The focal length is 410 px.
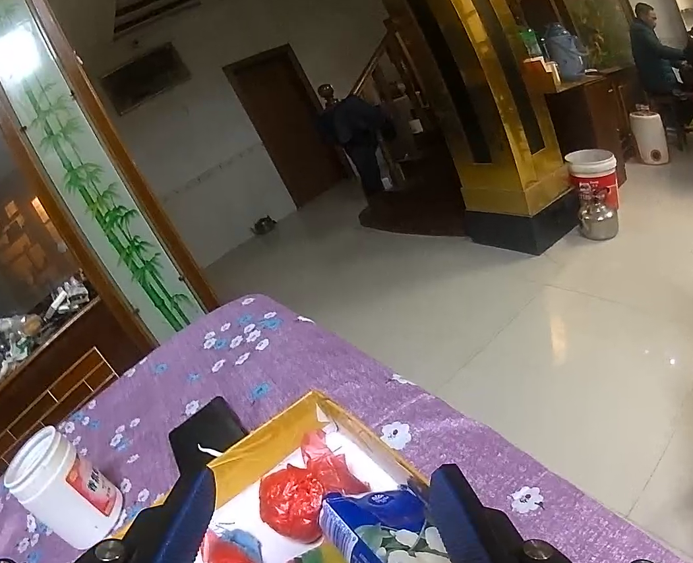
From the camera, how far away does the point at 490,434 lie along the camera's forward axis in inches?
9.67

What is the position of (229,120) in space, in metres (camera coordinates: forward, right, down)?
(4.234, -1.272, -1.884)

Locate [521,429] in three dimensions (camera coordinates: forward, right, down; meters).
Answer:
(1.087, 0.539, 0.423)

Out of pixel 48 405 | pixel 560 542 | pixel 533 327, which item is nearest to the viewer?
pixel 560 542

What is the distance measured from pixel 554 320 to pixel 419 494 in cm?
148.1

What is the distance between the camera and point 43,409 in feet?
3.004

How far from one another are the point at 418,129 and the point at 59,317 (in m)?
3.178

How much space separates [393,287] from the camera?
223.7 centimetres

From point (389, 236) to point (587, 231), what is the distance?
147.1cm

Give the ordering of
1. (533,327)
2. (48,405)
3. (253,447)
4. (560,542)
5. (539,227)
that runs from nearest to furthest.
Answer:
(560,542) → (253,447) → (48,405) → (533,327) → (539,227)

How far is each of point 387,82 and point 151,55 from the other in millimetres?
2578

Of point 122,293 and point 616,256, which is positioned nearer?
point 122,293

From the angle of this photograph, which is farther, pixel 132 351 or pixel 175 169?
pixel 175 169

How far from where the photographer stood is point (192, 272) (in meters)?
1.227

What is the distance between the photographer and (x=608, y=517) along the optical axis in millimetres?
153

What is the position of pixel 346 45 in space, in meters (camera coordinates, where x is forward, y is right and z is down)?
(4.530, 0.054, -3.025)

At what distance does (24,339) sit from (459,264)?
2.031 meters

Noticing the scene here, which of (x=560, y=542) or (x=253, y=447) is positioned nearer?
(x=560, y=542)

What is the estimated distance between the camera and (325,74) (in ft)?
14.787

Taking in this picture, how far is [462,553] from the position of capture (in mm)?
76

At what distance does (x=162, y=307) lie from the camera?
4.197 ft

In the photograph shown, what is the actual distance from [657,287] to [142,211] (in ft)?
6.451

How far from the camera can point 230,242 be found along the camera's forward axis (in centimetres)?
434.5
